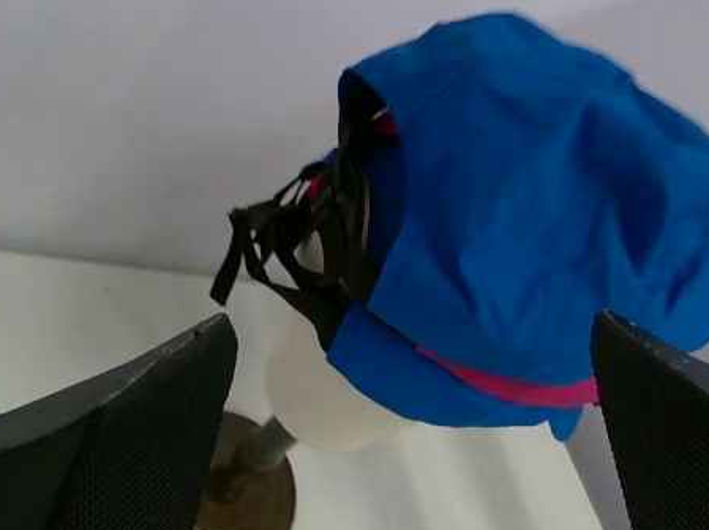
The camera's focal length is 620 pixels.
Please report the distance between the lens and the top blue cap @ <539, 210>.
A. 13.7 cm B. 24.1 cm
B.
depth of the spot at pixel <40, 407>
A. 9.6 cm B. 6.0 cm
A.
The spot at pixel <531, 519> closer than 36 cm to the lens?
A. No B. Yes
A.
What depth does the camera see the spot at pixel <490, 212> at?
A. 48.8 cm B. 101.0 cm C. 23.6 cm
C.
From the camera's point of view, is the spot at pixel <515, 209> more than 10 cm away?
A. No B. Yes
B.
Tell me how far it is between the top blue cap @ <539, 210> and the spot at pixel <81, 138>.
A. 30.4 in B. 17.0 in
B.
